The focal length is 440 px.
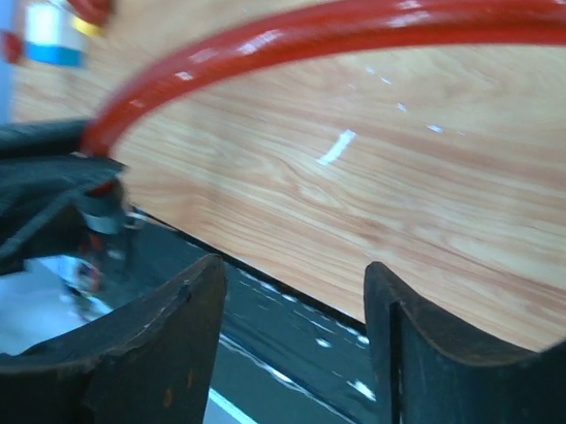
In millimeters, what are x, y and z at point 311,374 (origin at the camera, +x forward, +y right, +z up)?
(333, 22, -123)

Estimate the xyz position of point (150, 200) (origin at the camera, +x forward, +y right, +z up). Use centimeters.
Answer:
(45.2, -13.2, 1.1)

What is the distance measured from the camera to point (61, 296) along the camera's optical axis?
0.583m

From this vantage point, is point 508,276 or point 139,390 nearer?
point 139,390

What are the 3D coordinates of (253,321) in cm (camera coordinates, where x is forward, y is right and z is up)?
(36.9, -2.4, -9.0)

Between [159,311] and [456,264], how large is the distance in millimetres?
208

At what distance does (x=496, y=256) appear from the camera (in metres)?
0.244

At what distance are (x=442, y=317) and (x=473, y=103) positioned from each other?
0.637 feet

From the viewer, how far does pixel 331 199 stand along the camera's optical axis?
31.4 cm

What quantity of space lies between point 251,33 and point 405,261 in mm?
197

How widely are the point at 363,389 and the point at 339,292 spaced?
6.9 centimetres

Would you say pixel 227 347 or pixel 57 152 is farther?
pixel 227 347

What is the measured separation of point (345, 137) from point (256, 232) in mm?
110

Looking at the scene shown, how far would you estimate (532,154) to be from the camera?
229 millimetres

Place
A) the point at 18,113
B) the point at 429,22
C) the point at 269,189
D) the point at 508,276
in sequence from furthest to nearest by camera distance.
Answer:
the point at 18,113
the point at 269,189
the point at 508,276
the point at 429,22

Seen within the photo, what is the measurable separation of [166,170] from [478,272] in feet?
0.980

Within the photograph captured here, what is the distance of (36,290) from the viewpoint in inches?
24.93

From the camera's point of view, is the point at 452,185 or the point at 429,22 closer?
the point at 429,22

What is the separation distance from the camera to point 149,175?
1.480 feet

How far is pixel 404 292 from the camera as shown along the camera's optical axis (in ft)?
0.343

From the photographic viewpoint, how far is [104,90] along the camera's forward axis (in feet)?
1.620

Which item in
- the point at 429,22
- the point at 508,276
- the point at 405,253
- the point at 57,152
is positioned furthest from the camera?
the point at 405,253

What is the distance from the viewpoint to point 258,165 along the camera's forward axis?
14.00 inches
